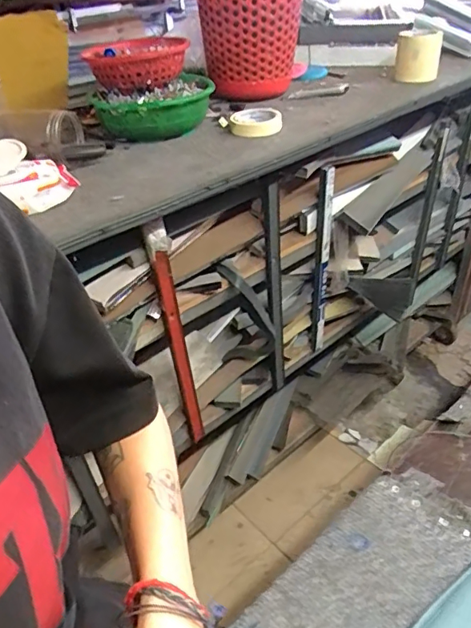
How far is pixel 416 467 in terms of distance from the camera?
1.455 ft

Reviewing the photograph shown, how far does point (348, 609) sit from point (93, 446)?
8.29 inches

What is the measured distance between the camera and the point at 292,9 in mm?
1010

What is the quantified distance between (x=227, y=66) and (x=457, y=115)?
631mm

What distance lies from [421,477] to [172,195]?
0.478m

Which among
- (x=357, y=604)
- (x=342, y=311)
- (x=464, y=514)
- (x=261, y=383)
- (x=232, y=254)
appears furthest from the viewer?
(x=342, y=311)

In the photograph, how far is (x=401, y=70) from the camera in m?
1.160

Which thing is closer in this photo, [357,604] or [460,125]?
[357,604]

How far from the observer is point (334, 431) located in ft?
5.302

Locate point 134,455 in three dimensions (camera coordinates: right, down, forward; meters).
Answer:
(-0.067, 0.094, 0.335)

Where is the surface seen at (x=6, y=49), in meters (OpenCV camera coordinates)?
(-0.473, -0.548, 1.043)

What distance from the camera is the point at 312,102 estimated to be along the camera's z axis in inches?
43.24

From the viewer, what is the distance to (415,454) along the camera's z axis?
458 mm

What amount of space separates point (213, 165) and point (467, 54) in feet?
2.932

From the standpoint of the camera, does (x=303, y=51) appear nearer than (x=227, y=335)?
No

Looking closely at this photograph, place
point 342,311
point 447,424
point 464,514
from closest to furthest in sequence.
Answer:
point 464,514 → point 447,424 → point 342,311

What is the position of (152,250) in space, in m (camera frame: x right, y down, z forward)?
(-0.128, -0.098, 0.777)

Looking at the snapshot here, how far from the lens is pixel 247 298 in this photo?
980 mm

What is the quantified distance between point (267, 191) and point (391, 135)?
0.360 meters

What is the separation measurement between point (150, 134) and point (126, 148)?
5.9cm

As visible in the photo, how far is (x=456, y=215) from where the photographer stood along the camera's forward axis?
59.38 inches

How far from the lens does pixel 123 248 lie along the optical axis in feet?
2.569
